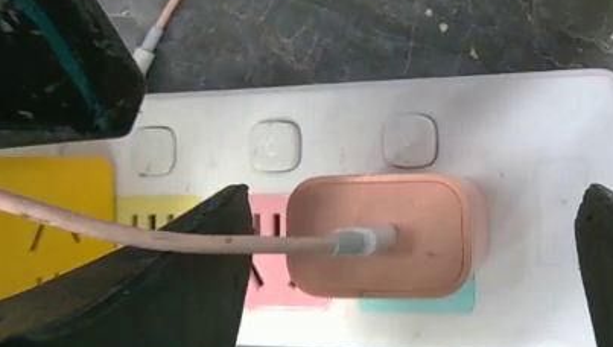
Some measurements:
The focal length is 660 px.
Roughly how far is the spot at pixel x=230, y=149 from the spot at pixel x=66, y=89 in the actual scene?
about 9.7 cm
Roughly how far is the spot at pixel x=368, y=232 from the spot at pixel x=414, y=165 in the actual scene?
about 4.8 cm
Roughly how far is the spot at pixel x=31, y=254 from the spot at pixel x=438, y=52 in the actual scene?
about 13.3 cm
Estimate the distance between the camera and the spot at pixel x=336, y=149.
about 19.5 cm
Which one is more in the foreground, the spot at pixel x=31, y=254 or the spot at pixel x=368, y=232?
the spot at pixel x=368, y=232
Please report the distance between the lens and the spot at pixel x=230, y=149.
about 20.8 cm
